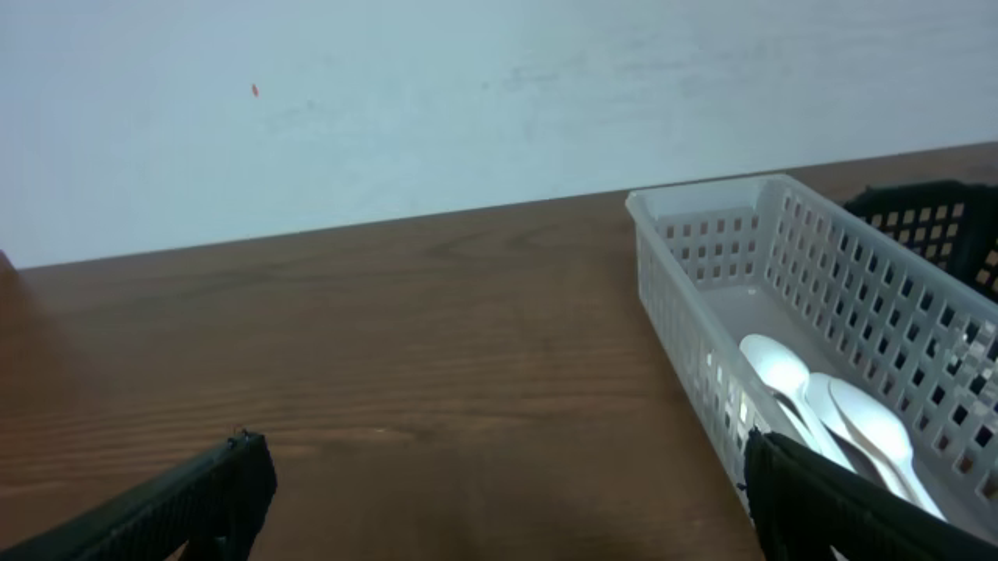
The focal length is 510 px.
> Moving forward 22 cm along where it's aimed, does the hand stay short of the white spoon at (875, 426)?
no
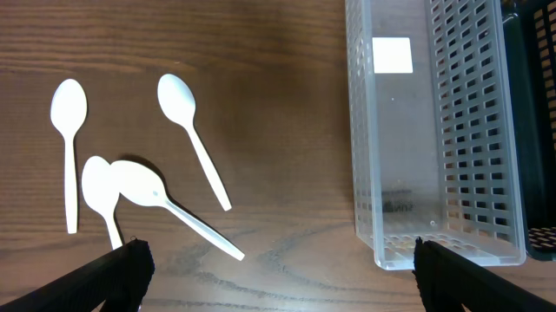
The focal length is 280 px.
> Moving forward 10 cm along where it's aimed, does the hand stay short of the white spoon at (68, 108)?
yes
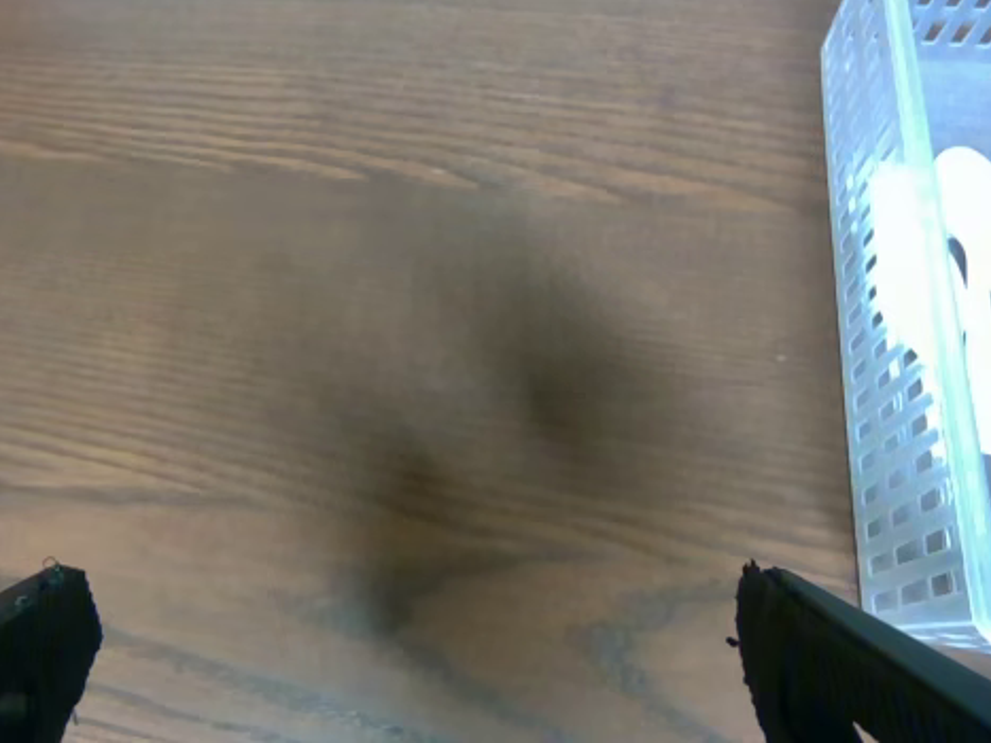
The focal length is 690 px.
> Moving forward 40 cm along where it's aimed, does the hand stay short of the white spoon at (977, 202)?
no
